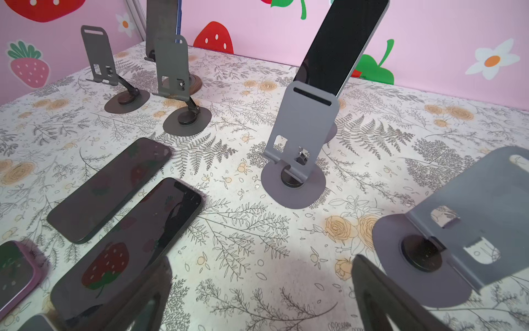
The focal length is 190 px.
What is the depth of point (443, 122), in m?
0.319
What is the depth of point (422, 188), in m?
0.239
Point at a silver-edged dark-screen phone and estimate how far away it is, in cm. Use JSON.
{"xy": [353, 17], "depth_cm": 23.9}
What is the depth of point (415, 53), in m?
0.383
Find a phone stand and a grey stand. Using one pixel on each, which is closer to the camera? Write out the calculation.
Phone stand: pixel (280, 177), depth ≈ 25.4 cm
Grey stand: pixel (133, 98), depth ≈ 38.2 cm
Compare the depths: 25.4 < 38.2
Closer to the camera: phone stand
